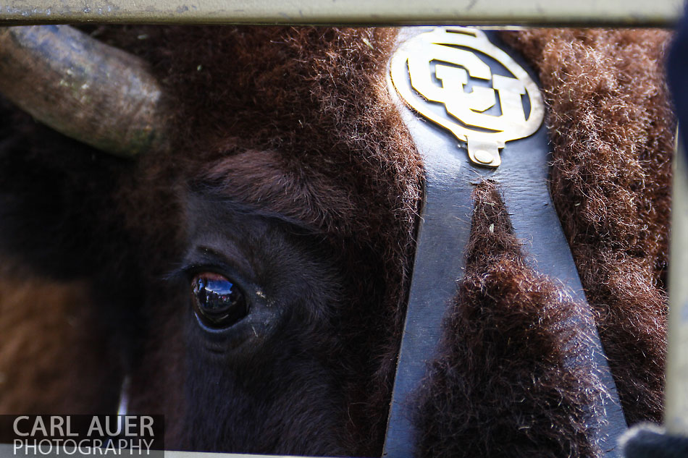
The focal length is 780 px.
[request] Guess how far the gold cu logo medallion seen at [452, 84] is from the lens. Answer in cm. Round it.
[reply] 47 centimeters
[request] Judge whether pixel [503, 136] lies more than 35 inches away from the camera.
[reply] Nope
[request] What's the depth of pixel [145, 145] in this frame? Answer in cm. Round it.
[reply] 52 centimeters
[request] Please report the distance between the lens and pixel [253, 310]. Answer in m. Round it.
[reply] 0.47 meters
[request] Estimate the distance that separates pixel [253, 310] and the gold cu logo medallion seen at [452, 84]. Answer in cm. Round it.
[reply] 18 centimeters
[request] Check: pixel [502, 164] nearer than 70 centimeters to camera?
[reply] Yep
